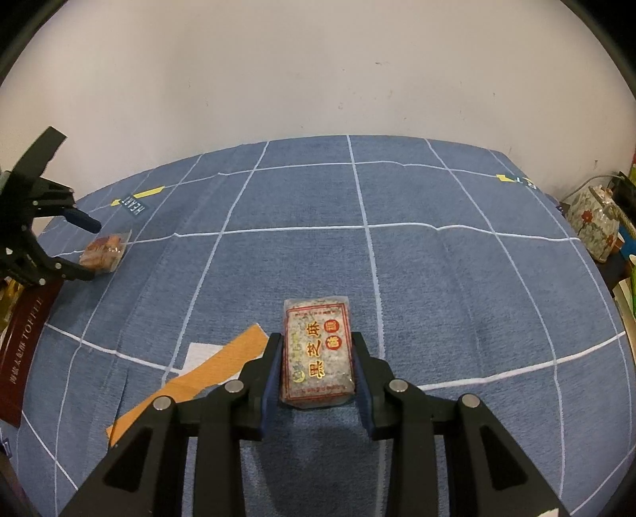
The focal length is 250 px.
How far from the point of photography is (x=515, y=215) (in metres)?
0.188

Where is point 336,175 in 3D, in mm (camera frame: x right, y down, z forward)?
(26, -108, 251)

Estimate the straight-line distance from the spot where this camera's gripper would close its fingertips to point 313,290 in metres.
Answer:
0.037

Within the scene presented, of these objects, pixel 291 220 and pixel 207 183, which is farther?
pixel 207 183

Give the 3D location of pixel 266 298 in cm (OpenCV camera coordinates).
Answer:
(-3.0, 1.6, 15.4)

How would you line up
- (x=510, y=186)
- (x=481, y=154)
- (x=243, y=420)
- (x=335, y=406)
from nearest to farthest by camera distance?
1. (x=243, y=420)
2. (x=335, y=406)
3. (x=510, y=186)
4. (x=481, y=154)

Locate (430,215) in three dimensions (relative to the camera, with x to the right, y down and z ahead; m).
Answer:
(0.104, -0.052, 0.194)

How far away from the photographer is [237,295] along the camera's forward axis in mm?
158

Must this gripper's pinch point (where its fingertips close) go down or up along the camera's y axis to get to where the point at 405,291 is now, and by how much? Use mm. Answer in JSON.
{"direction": "up", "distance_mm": 26}

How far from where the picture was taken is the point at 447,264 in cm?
15.6

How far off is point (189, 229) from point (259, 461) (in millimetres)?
211

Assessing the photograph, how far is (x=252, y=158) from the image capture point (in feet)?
1.038

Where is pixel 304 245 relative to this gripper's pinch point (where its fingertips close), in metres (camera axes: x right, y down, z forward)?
(-0.008, -0.058, 0.054)

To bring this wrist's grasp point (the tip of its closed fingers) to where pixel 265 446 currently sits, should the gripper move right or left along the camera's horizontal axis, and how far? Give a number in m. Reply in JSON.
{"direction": "left", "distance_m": 0.024}

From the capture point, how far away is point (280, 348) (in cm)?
10.5

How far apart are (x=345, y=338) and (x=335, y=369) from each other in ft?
0.050

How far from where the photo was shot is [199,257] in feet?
0.618

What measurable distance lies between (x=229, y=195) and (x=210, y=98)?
0.714 feet

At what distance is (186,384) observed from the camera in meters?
0.118

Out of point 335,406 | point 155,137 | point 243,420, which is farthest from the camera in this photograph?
point 155,137

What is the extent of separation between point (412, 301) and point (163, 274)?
0.194 m

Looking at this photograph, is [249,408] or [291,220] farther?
[291,220]

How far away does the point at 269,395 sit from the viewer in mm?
77

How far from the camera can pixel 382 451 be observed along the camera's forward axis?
8.9 centimetres

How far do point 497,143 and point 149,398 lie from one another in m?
0.559

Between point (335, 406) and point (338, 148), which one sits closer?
point (335, 406)

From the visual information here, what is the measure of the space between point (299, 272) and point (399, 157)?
0.723 feet
